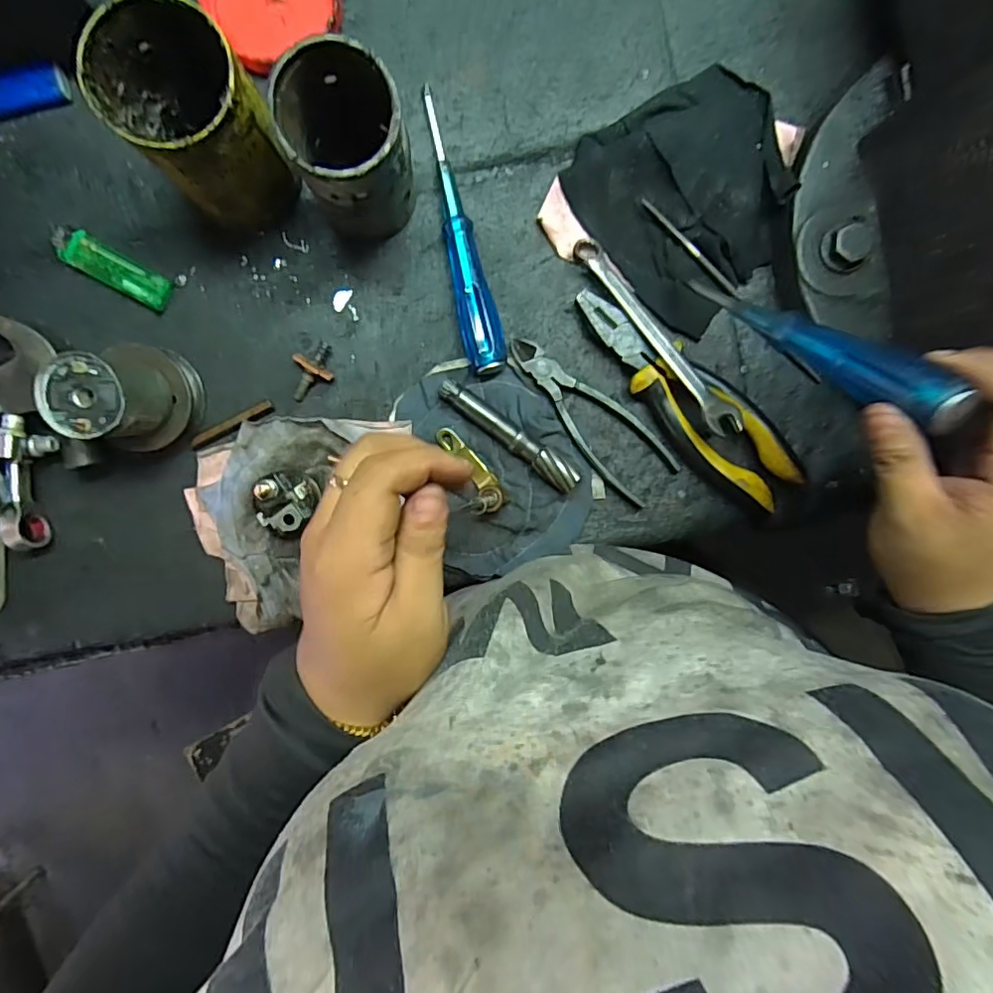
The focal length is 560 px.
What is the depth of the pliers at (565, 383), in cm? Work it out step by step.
Edge pixels: (514, 339), (642, 508)
Actual size parallel to the image plane: about 15.3 cm
Size in the image = sqrt((642 - 514)^2 + (508 - 339)^2) = 212 px
Depth = focal length * actual size / size in the image = 560 * 15.3 / 212 = 40.4 cm
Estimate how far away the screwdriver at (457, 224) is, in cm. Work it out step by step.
Edge pixels: (422, 88), (493, 374)
Actual size parallel to the image plane: about 20.4 cm
Size in the image = sqrt((493 - 422)^2 + (374 - 88)^2) = 295 px
Depth = focal length * actual size / size in the image = 560 * 20.4 / 295 = 38.7 cm
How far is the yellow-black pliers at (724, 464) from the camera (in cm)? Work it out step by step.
Edge pixels: (574, 303), (797, 501)
Actual size parallel to the image plane: about 21.2 cm
Size in the image = sqrt((797 - 574)^2 + (501 - 303)^2) = 298 px
Depth = focal length * actual size / size in the image = 560 * 21.2 / 298 = 39.8 cm
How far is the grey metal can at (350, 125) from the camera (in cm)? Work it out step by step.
Edge pixels: (316, 36), (371, 241)
Actual size parallel to the image plane: about 12.9 cm
Size in the image = sqrt((371 - 316)^2 + (241 - 36)^2) = 212 px
Depth = focal length * actual size / size in the image = 560 * 12.9 / 212 = 34.1 cm
